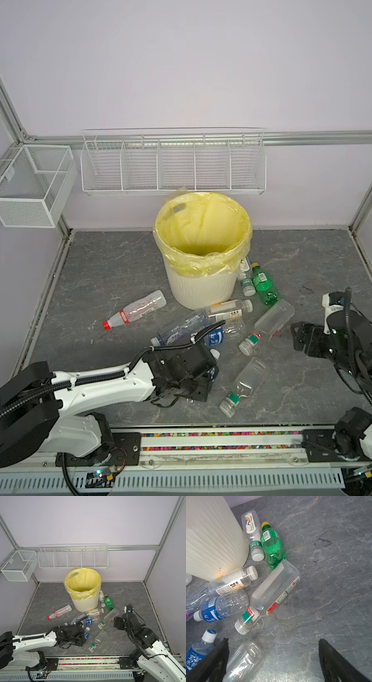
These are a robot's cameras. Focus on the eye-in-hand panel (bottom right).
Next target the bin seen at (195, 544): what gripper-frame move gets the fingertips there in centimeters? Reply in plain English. I'd say 16.5 centimetres to the left, 6.1 centimetres up and 17.8 centimetres forward.
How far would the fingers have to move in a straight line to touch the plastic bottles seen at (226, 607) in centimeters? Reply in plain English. It measures 22.1 centimetres.
